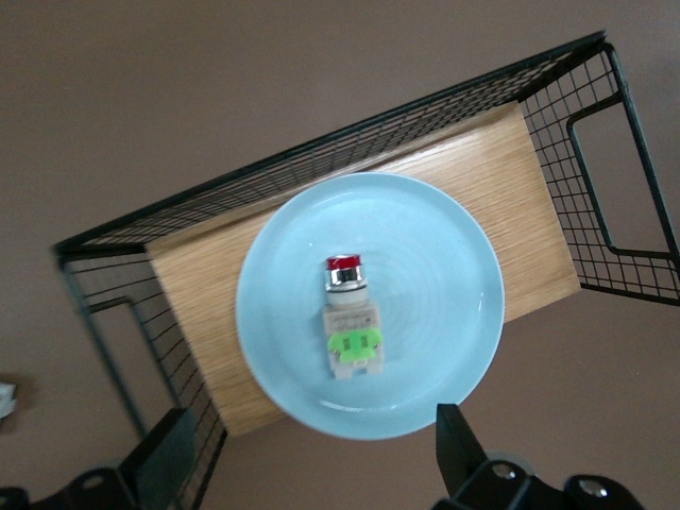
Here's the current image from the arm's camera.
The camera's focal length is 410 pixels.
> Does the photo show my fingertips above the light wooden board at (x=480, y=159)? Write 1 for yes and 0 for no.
0.
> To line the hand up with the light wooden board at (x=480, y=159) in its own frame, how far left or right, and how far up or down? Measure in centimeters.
Right by 10.7 centimeters / up by 12.1 centimeters.
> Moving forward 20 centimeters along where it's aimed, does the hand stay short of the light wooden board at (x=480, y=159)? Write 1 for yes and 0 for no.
0
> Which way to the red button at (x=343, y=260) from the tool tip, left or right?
Right.
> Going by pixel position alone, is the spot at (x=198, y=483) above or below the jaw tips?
Below.
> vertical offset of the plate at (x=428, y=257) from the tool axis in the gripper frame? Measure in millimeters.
Up by 53 millimeters.
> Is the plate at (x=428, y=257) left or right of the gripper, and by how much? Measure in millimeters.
Right by 69 millimeters.
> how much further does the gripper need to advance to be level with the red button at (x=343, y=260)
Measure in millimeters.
118 millimeters.
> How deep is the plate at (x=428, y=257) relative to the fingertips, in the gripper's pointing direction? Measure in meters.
0.125 meters.
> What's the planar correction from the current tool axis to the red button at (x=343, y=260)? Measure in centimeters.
Right by 1.0 centimeters / up by 5.1 centimeters.
